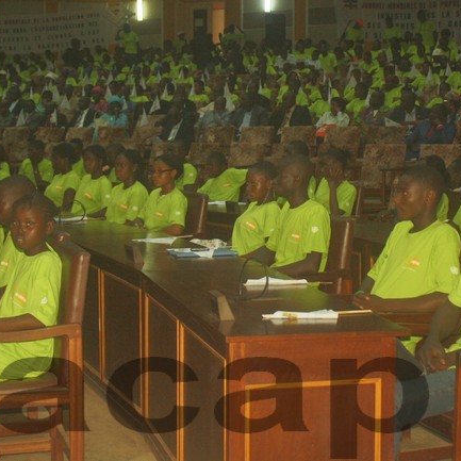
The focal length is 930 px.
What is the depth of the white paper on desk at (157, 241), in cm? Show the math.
Edges: (132, 240), (175, 240)
True size parallel to the image plane ~ 24.9 cm
Apparent size = 175 - 132 = 43 px
Distance = focal length * true size / apparent size = 930 * 24.9 / 43 = 538.5 cm
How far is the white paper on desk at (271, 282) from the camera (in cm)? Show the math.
Edges: (243, 283), (308, 282)
True size parallel to the image plane ~ 25.7 cm
Apparent size = sqrt((308 - 243)**2 + (283 - 282)**2) = 65 px
Distance = focal length * true size / apparent size = 930 * 25.7 / 65 = 367.7 cm
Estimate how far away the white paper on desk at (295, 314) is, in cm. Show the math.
Edges: (262, 315), (339, 314)
True size parallel to the image plane ~ 24.8 cm
Apparent size = sqrt((339 - 262)**2 + (315 - 314)**2) = 77 px
Distance = focal length * true size / apparent size = 930 * 24.8 / 77 = 299.5 cm
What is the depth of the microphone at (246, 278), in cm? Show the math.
Edges: (247, 258), (247, 300)
True size parallel to the image plane ~ 15.3 cm
Apparent size = 300 - 258 = 42 px
Distance = focal length * true size / apparent size = 930 * 15.3 / 42 = 338.8 cm
